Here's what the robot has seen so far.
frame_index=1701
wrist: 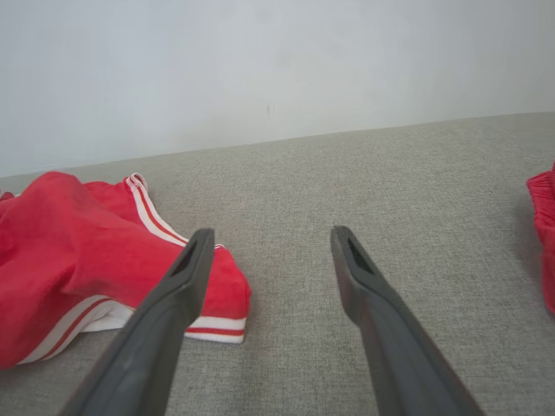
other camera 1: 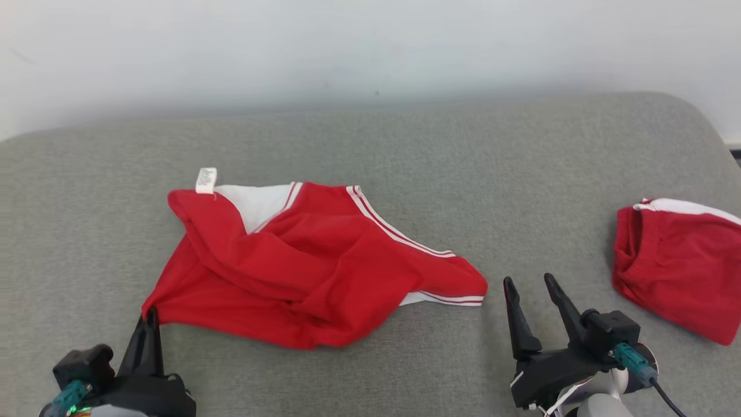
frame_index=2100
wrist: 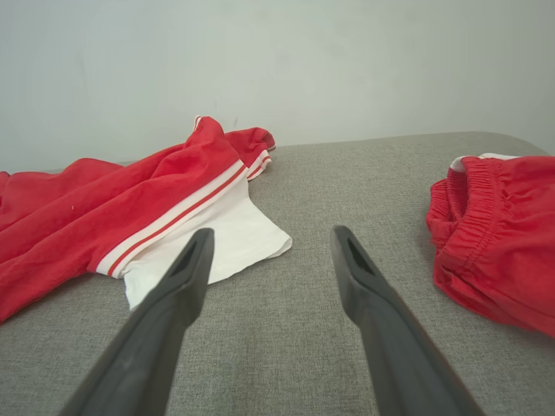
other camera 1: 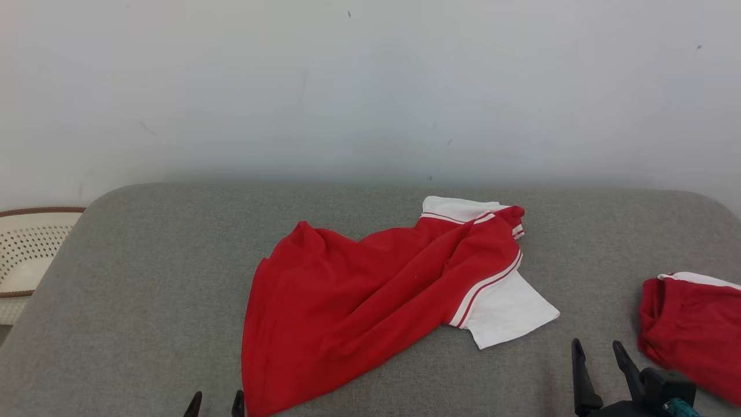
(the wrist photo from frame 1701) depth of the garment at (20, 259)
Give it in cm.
17.8 cm

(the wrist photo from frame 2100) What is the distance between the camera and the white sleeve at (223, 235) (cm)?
25.5 cm

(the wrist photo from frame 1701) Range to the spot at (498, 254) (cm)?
18.5 cm

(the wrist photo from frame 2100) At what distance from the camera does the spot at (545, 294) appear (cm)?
14.5 cm

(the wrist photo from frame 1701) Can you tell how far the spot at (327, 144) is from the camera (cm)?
36.1 cm

